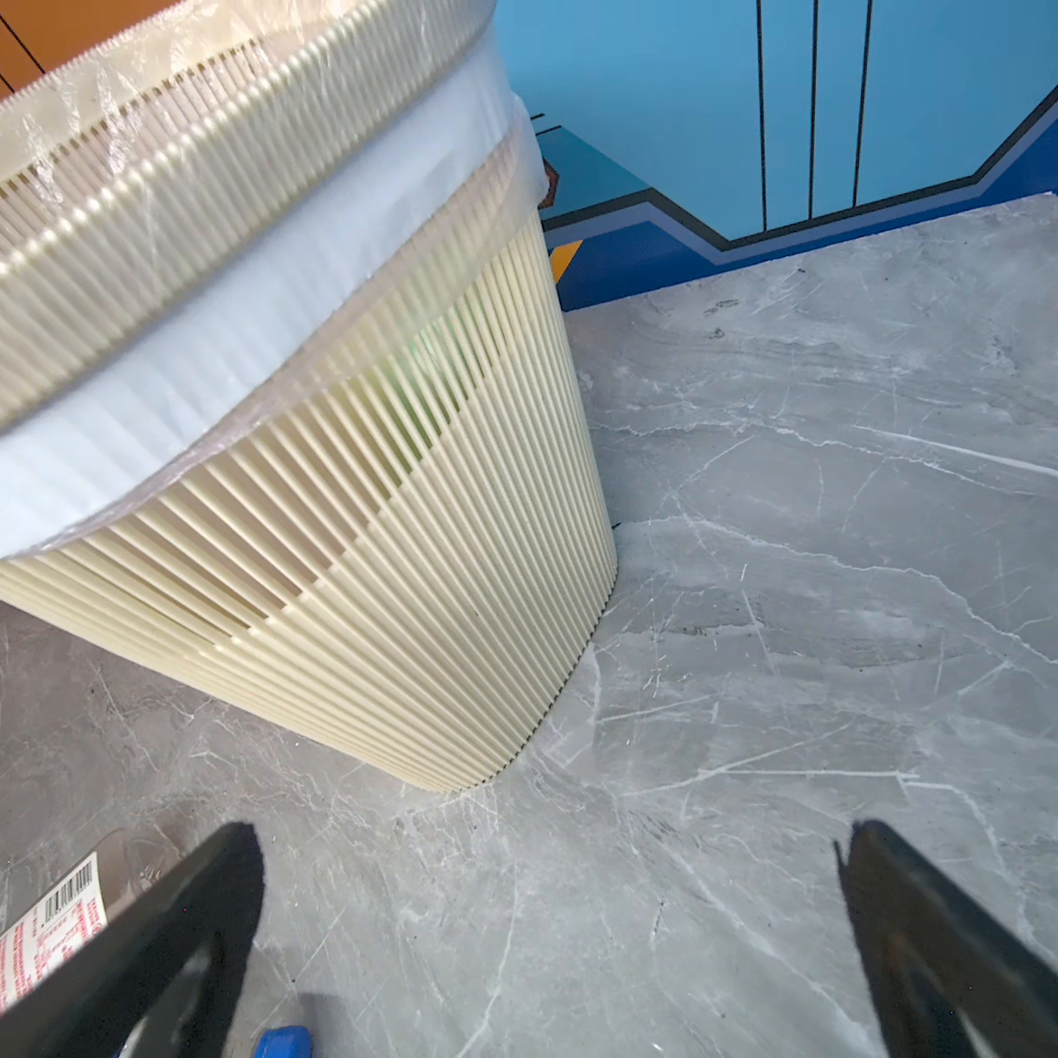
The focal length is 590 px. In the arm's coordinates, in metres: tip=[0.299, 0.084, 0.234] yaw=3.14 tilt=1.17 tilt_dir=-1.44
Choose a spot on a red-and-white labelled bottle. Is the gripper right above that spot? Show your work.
Red-and-white labelled bottle: pixel (26, 963)
Going straight down, the gripper lands at: (702, 963)
Offset right in the picture ~ -0.336 m
Offset up in the picture ~ 0.006 m
Picture right, in the arm's axes = (cos(yaw), sin(yaw)) = (cos(3.14), sin(3.14)) = (-1.000, 0.002)
Picture up, in the arm's axes = (-sin(yaw), cos(yaw)) = (-0.002, -1.000)
Move = offset right * picture right + offset up * picture up = -0.336 * (-1.000, 0.002) + 0.006 * (-0.002, -1.000) = (0.336, -0.007) m
Goal = tip + move = (0.299, 0.084) + (0.336, -0.007) = (0.635, 0.077) m
Length of the move = sqrt(0.336**2 + (-0.007)**2) = 0.336 m
Lined up (within 0.02 m)? 0.336 >= 0.02, so no
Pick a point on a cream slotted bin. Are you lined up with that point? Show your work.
Cream slotted bin: pixel (365, 548)
Going straight down, the gripper lands at: (702, 963)
Offset right in the picture ~ -0.069 m
Offset up in the picture ~ 0.091 m
Picture right, in the arm's axes = (cos(yaw), sin(yaw)) = (cos(3.14), sin(3.14)) = (-1.000, 0.002)
Picture up, in the arm's axes = (-sin(yaw), cos(yaw)) = (-0.002, -1.000)
Move = offset right * picture right + offset up * picture up = -0.069 * (-1.000, 0.002) + 0.091 * (-0.002, -1.000) = (0.069, -0.091) m
Goal = tip + move = (0.299, 0.084) + (0.069, -0.091) = (0.368, -0.007) m
Length of the move = sqrt(0.069**2 + (-0.091)**2) = 0.114 m
Lined up (within 0.02 m)? 0.114 >= 0.02, so no
